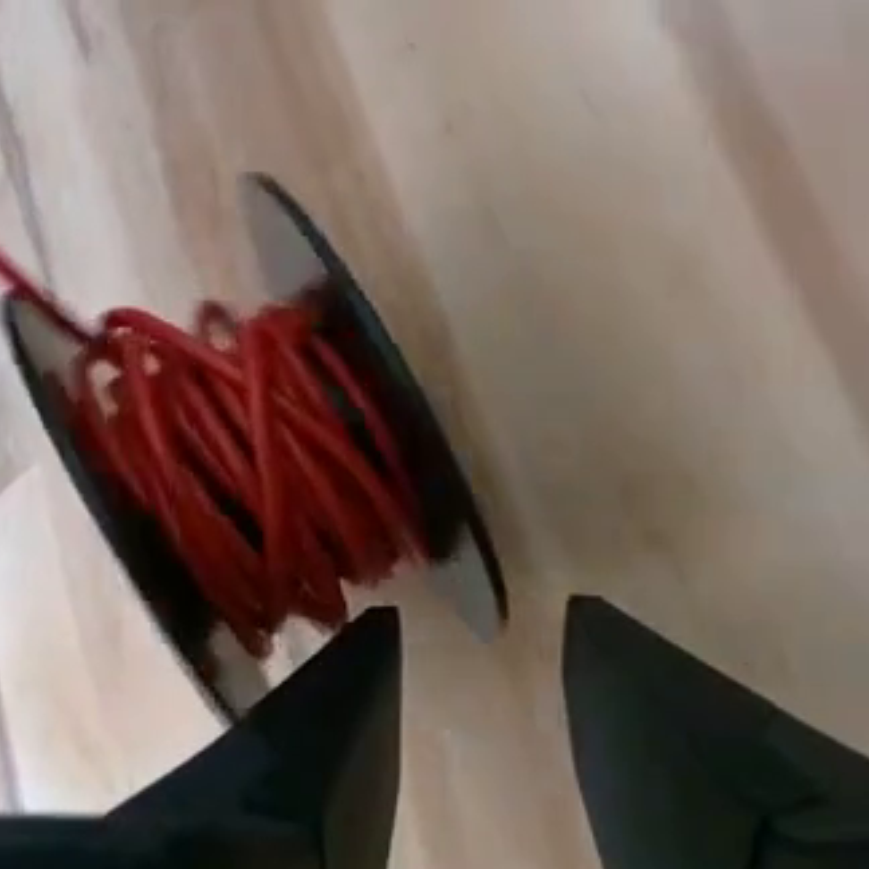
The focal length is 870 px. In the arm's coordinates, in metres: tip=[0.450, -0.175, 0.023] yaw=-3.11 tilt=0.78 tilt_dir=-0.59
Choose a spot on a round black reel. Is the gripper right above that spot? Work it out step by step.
Round black reel: pixel (344, 323)
Spot straight below the gripper: (575, 631)
Error right in the image ≈ -0.016 m
Error up in the image ≈ 0.042 m
Image right, in the arm's axes = (cos(yaw), sin(yaw)) = (cos(-3.11), sin(-3.11)) = (-1.000, -0.032)
Image up, in the arm's axes = (-sin(yaw), cos(yaw)) = (0.032, -1.000)
Move = error right × image right + error up × image up = -0.016 × (-1.000, -0.032) + 0.042 × (0.032, -1.000) = (0.017, -0.041) m
New position = tip + move = (0.450, -0.175) + (0.017, -0.041) = (0.467, -0.216) m
Length of the move = √(0.017² + (-0.041)²) = 0.044 m
Lined up (within 0.02 m)? 0.044 ≥ 0.02, so no
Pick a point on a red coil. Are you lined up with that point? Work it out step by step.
Red coil: pixel (202, 411)
Spot straight below the gripper: (575, 631)
Error right in the image ≈ -0.028 m
Error up in the image ≈ 0.030 m
Image right, in the arm's axes = (cos(yaw), sin(yaw)) = (cos(-3.11), sin(-3.11)) = (-1.000, -0.032)
Image up, in the arm's axes = (-sin(yaw), cos(yaw)) = (0.032, -1.000)
Move = error right × image right + error up × image up = -0.028 × (-1.000, -0.032) + 0.030 × (0.032, -1.000) = (0.029, -0.029) m
New position = tip + move = (0.450, -0.175) + (0.029, -0.029) = (0.479, -0.204) m
Length of the move = √(0.029² + (-0.029)²) = 0.041 m
Lined up (within 0.02 m)? 0.041 ≥ 0.02, so no
